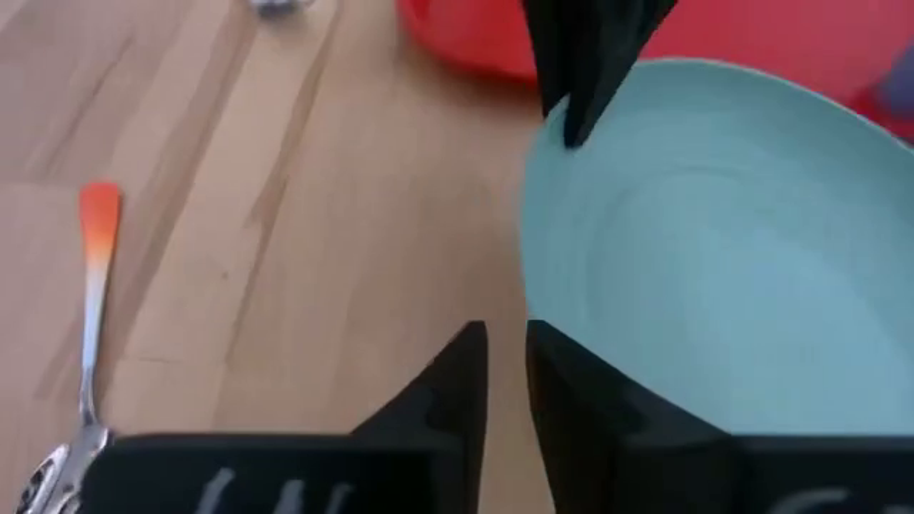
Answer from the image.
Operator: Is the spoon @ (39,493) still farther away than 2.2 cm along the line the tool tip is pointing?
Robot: Yep.
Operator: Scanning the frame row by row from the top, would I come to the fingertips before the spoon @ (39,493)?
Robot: Yep.
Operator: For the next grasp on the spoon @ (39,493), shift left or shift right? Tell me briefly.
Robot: The side of the gripper that the spoon @ (39,493) is on is the left.
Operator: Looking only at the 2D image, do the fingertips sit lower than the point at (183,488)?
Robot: Nope.
